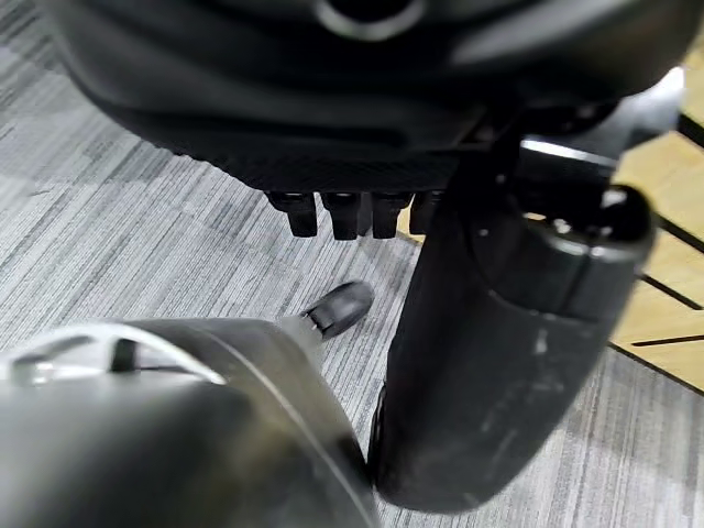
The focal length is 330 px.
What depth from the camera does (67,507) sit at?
0.201ft

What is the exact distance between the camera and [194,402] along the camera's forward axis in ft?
0.208

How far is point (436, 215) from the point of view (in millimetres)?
65

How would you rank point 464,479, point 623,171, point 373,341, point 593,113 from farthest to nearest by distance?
point 373,341
point 623,171
point 464,479
point 593,113

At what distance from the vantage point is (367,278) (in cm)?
65.7

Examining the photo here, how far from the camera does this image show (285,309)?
0.604 m

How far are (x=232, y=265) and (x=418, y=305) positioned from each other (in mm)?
600

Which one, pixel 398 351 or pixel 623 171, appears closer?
pixel 398 351

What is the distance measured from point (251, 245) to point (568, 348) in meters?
0.629

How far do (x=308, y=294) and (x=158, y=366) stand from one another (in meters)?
0.557

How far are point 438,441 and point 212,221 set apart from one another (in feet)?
2.130

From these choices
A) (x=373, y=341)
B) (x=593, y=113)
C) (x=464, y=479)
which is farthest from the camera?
(x=373, y=341)

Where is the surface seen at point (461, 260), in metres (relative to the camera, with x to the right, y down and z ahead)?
(0.016, -0.003, 0.056)

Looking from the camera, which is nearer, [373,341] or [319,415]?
[319,415]

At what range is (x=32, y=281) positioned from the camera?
541mm

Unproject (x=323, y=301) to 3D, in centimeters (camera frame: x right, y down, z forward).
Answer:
(-7.7, 4.0, 58.0)

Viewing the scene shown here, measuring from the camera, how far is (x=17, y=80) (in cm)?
62.5

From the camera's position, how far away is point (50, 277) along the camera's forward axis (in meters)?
0.547

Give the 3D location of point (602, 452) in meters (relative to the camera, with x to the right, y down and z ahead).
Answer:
(0.470, 0.348, 0.670)

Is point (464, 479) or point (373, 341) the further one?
point (373, 341)

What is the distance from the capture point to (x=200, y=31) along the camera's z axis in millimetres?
41

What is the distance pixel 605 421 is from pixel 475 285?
843 millimetres

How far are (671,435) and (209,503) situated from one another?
0.985 meters
